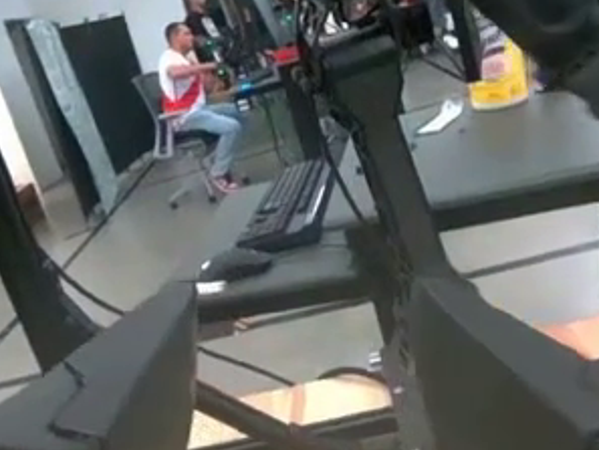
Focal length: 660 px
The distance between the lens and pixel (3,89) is 553.2 centimeters.
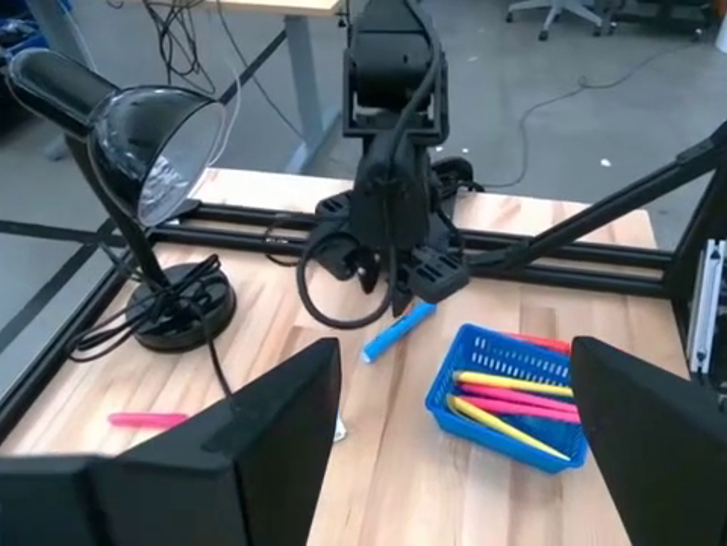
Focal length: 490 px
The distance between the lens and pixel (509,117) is 253.0 centimeters.
